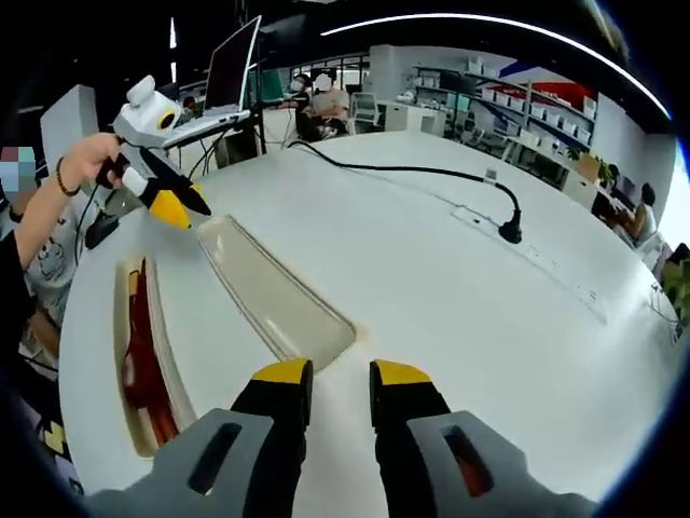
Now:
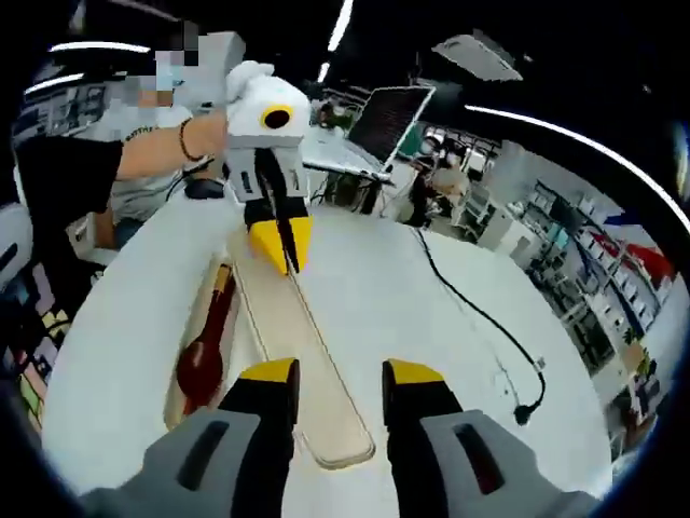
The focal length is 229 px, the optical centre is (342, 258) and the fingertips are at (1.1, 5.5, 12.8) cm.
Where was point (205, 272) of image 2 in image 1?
[116, 280]
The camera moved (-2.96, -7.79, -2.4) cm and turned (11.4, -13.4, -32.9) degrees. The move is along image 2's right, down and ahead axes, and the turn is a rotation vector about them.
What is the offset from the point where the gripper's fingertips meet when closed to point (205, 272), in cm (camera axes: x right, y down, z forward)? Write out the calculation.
In image 1: (116, 280)
Lens distortion: too large to triangulate
Estimated depth ~ 24.7 cm
Right of the camera ~ -17.0 cm
Down from the camera ~ 1.7 cm
Offset = (right, down, depth) - fingertips = (-17.0, 1.7, 24.7) - (1.1, 5.5, 12.8) = (-18.1, -3.8, 11.9) cm
If I closed now, would that point be between the fingertips? no
